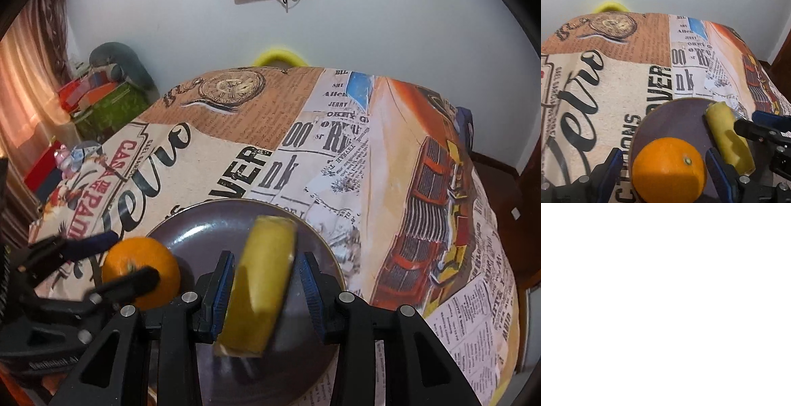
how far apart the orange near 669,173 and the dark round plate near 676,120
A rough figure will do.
Roughly 10 centimeters.
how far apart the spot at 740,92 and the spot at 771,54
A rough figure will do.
Roughly 212 centimeters.
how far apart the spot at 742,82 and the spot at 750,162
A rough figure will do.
Roughly 20 centimeters.
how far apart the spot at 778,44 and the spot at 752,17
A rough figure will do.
Roughly 75 centimeters.
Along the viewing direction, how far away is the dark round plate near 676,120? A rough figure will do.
Roughly 19 centimeters.
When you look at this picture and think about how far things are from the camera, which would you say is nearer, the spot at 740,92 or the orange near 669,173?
The orange near 669,173.
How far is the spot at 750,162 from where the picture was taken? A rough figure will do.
Roughly 14 centimeters.
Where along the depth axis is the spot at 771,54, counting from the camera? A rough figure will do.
Roughly 168 centimeters.
